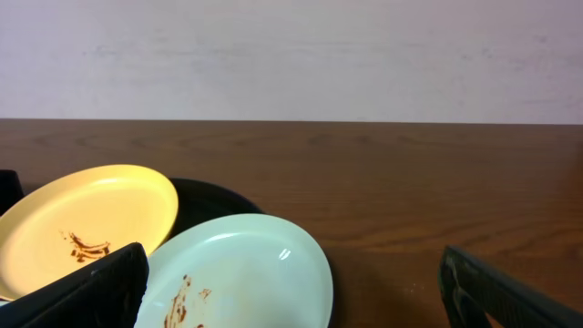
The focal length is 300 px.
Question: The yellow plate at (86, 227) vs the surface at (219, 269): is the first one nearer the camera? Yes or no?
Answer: no

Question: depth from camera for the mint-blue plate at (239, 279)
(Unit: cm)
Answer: 24.0cm

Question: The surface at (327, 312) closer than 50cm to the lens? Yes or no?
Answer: yes

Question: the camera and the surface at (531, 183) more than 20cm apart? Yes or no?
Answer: yes

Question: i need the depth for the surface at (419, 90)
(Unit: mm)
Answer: 504mm

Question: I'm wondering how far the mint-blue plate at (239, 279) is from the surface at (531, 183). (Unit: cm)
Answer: 37.4cm

